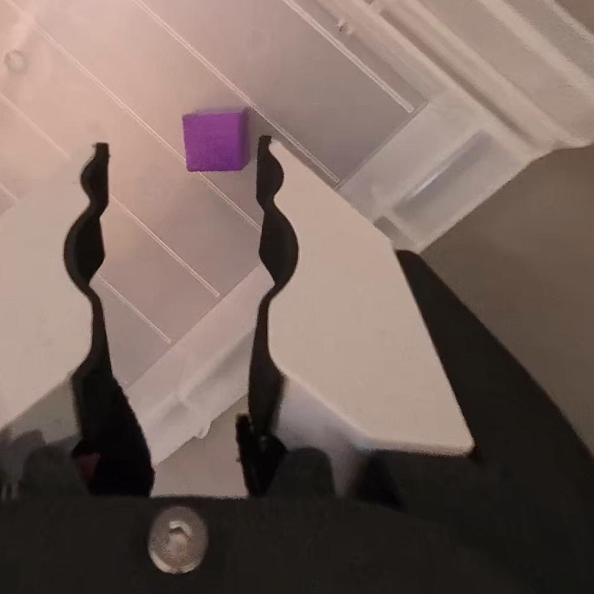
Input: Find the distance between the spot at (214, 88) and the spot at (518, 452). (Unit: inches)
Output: approximately 5.8 in
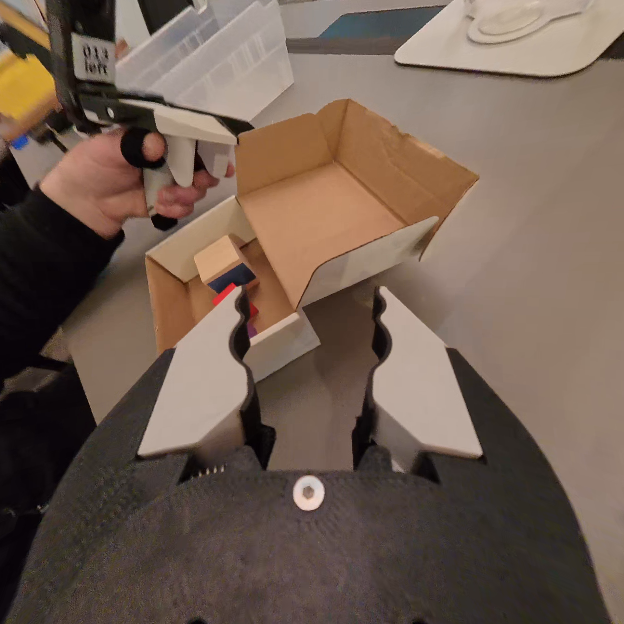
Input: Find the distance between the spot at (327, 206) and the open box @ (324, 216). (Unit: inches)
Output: approximately 0.4 in
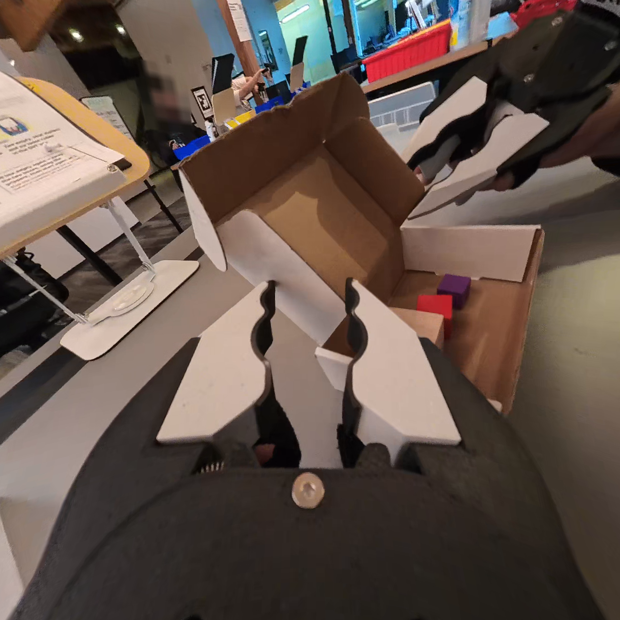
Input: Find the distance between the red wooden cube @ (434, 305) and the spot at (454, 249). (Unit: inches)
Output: approximately 2.5 in
